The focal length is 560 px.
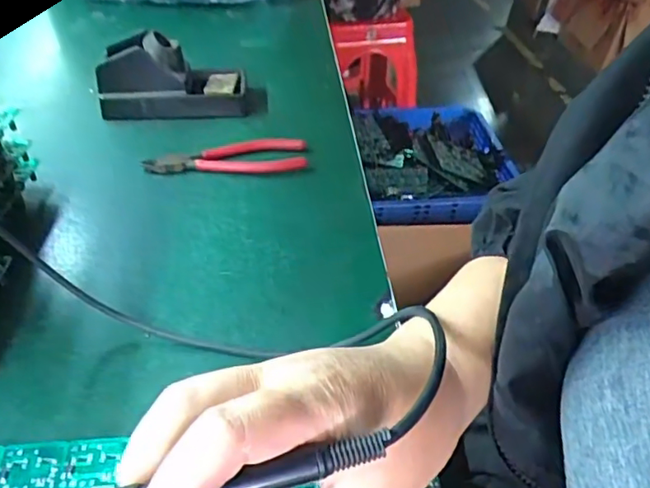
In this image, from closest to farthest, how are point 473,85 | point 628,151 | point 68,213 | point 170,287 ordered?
point 628,151
point 170,287
point 68,213
point 473,85

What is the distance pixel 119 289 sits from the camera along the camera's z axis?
0.414m

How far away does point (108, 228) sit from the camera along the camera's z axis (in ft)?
1.514

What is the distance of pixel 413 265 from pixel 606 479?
1.003 m

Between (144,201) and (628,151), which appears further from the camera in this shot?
(144,201)

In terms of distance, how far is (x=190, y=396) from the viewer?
21.2 cm

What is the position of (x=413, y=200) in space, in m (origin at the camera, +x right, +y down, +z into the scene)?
(0.195, -0.095, 1.228)

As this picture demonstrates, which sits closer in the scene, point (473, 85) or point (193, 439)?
point (193, 439)

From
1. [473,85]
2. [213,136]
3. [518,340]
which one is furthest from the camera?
[473,85]

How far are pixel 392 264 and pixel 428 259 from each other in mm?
80

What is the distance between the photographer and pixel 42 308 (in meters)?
0.399

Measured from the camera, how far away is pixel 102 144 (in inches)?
21.57

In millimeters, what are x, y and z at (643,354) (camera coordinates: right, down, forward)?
(117, 41, 206)

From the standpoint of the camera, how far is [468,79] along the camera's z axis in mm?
2735

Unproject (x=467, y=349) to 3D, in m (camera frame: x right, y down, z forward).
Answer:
(0.068, 0.050, 0.267)

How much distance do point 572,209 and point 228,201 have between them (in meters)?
0.341

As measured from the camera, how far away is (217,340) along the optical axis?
382 millimetres

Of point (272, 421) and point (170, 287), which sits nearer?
point (272, 421)

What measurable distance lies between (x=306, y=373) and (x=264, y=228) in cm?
25.7

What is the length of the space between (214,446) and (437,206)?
1104 mm

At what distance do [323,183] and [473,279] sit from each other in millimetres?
223

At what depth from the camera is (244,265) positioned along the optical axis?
436 mm

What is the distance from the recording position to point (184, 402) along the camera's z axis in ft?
0.690
